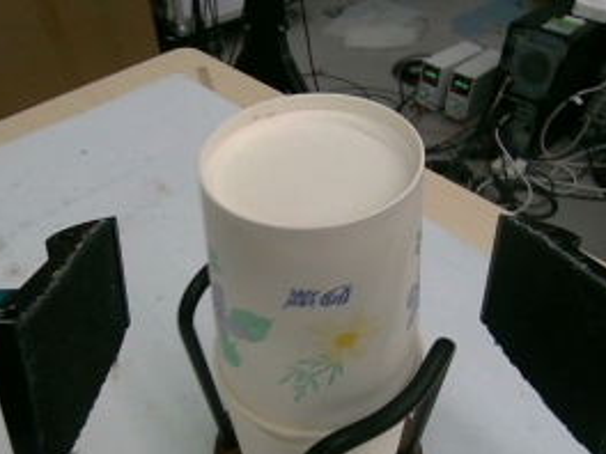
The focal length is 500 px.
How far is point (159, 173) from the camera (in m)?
0.45
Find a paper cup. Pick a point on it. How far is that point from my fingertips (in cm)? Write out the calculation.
Where the fingertips would meet: at (305, 303), depth ≈ 11.2 cm
Paper cup: at (315, 159), depth ≈ 13.0 cm
Forward = object depth − fingertip depth = 13.0 − 11.2 = 1.8 cm
Right of the fingertips ≈ 0.4 cm
Down from the fingertips ≈ -3.7 cm
Total distance = √(forward² + right² + down²) = √(1.8² + 0.4² + (-3.7)²) = 4.1 cm
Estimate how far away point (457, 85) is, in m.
1.57
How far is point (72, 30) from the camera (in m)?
1.70
